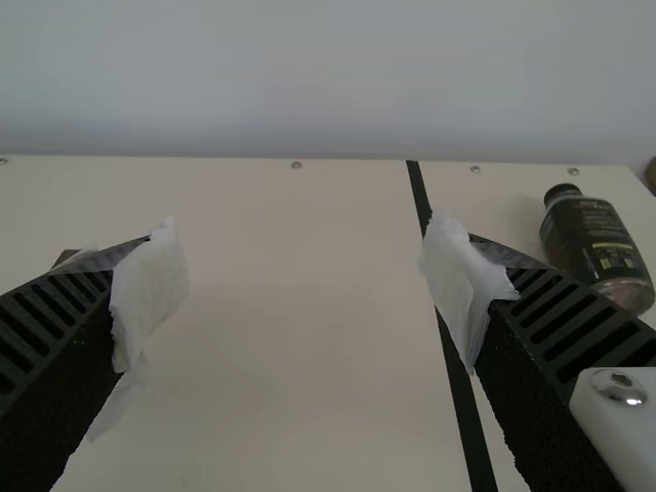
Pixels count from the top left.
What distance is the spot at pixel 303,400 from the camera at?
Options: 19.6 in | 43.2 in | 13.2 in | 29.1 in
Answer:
13.2 in
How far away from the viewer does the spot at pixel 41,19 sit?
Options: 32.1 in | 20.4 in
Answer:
20.4 in
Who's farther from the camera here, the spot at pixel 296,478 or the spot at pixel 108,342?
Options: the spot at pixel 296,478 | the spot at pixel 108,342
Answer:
the spot at pixel 296,478
